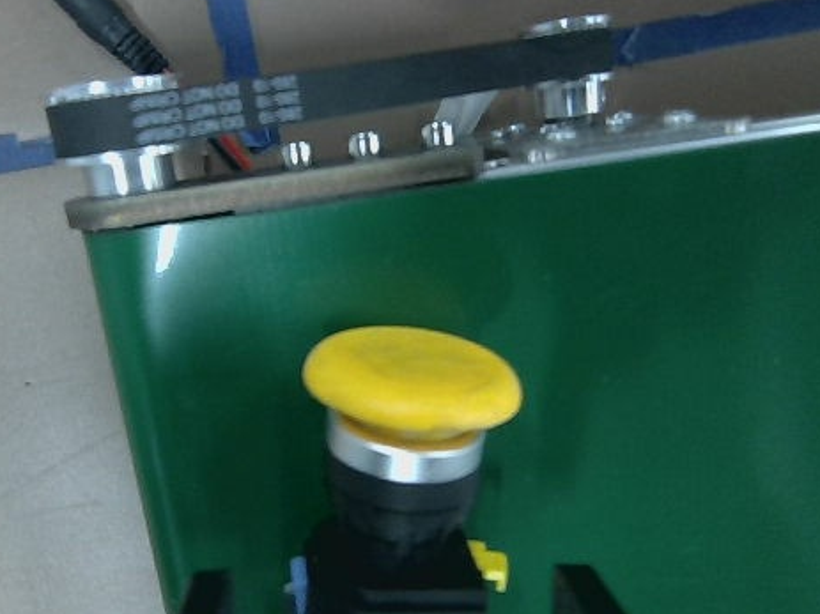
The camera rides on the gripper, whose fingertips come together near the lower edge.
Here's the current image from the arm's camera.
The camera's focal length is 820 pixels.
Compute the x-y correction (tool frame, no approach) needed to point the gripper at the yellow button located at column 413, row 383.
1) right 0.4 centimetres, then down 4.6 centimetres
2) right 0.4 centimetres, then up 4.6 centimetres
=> 2
